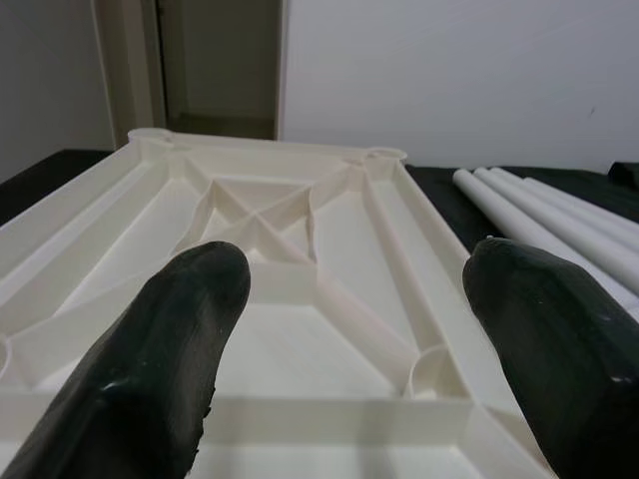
The distance between the lens and pixel (418, 397) is 0.210 m.
From the viewpoint of this photo, pixel (555, 338) is 0.066 m away.
Of pixel (197, 302) and pixel (38, 365), the more remote from the camera is pixel (38, 365).
Of pixel (328, 431) and pixel (141, 340), the one farther from the camera is pixel (328, 431).
